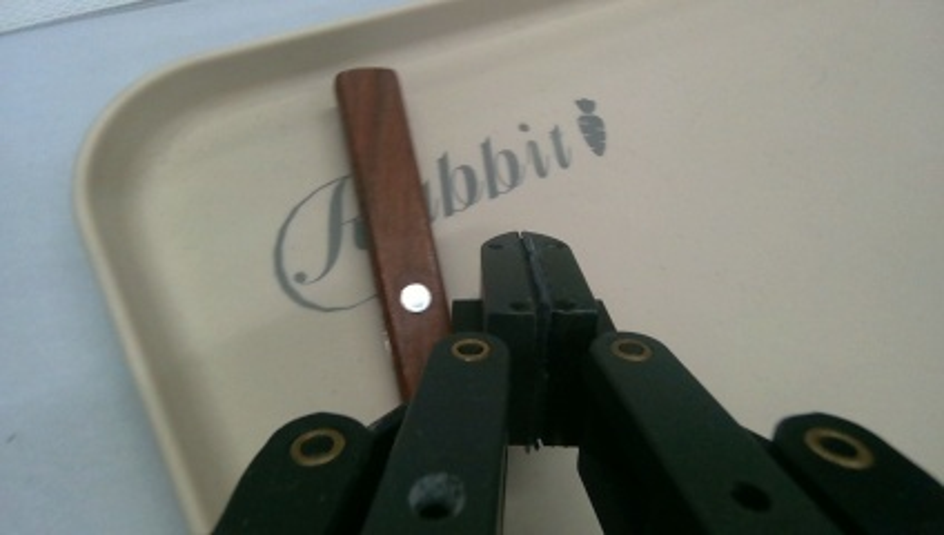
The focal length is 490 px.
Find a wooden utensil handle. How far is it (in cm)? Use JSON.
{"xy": [384, 190], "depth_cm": 11.4}
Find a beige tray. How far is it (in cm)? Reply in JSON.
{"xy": [735, 244], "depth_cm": 13.8}
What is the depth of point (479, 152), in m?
0.131
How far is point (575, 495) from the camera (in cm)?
10.6
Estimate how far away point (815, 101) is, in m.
0.169
